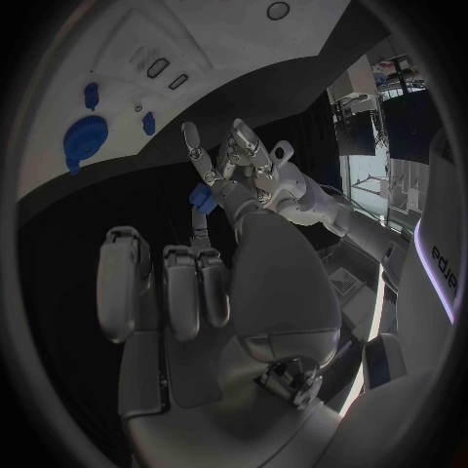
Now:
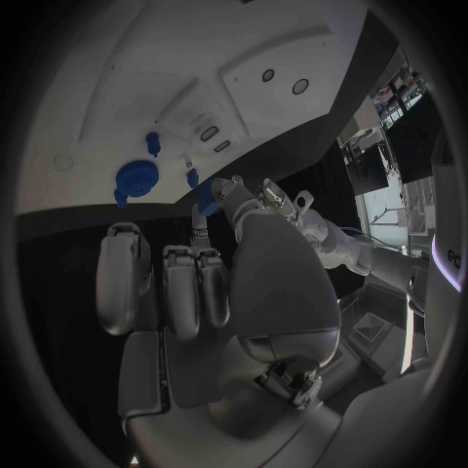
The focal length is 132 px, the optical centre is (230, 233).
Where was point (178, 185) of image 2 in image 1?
[133, 134]
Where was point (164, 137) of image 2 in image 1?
[103, 85]
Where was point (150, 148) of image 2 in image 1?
[88, 102]
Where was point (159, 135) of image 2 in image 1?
[98, 84]
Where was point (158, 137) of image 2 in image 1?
[97, 88]
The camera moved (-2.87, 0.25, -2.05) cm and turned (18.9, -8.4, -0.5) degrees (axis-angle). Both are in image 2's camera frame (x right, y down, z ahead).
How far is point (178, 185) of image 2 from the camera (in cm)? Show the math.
Same point in image 1: (133, 134)
Lens distortion: too large to triangulate
Depth ≈ 24.8 cm
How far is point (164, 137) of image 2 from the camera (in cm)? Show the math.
Same point in image 1: (103, 85)
Lens distortion: too large to triangulate
Depth ≈ 12.2 cm
